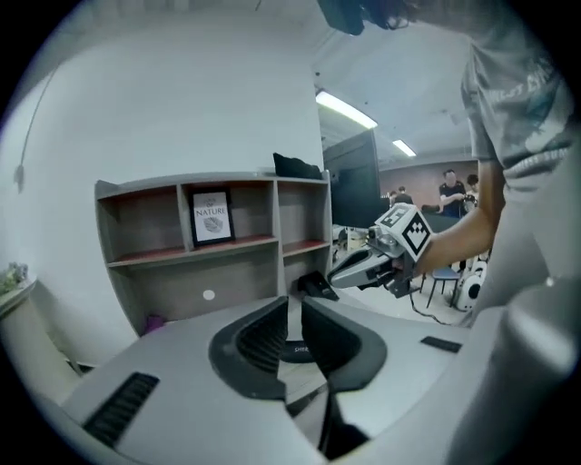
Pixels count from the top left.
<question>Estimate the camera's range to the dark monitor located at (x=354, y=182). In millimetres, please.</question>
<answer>Depth: 955 mm.</answer>
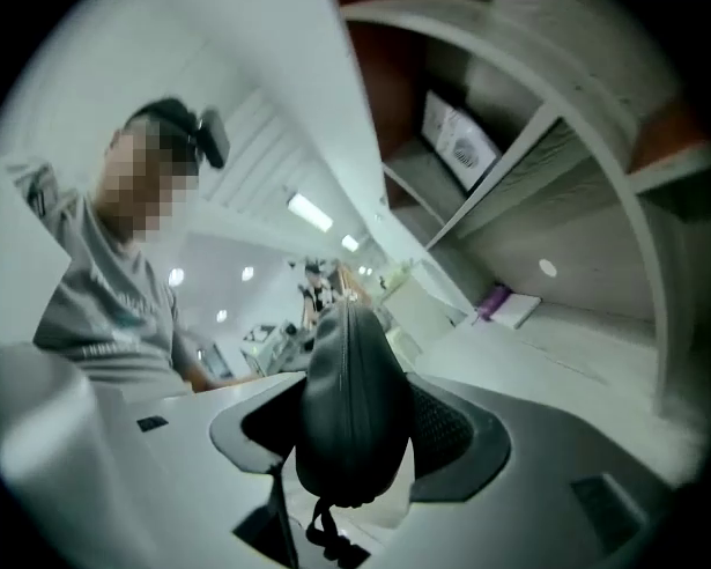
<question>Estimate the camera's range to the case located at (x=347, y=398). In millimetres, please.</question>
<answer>Depth: 75 mm.</answer>
